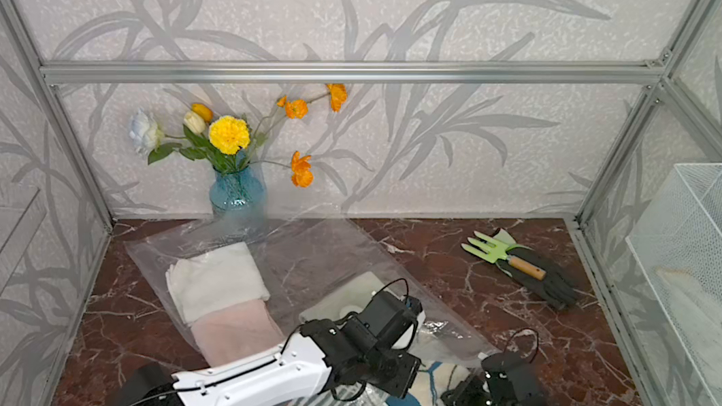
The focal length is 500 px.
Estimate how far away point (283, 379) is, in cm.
54.1
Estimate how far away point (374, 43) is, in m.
0.945
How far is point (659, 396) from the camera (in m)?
0.988
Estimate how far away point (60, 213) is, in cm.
107.9
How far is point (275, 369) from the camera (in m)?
0.542
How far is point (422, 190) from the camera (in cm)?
121.7
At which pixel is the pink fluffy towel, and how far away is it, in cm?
(238, 330), 100.6 cm
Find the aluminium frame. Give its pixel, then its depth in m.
(663, 81), 0.956 m
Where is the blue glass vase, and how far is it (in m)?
(233, 197), 1.128 m
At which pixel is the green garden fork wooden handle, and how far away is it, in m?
(517, 264), 1.119 m
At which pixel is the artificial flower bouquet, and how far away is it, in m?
(226, 143), 0.922 m
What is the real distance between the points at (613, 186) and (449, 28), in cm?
55.4
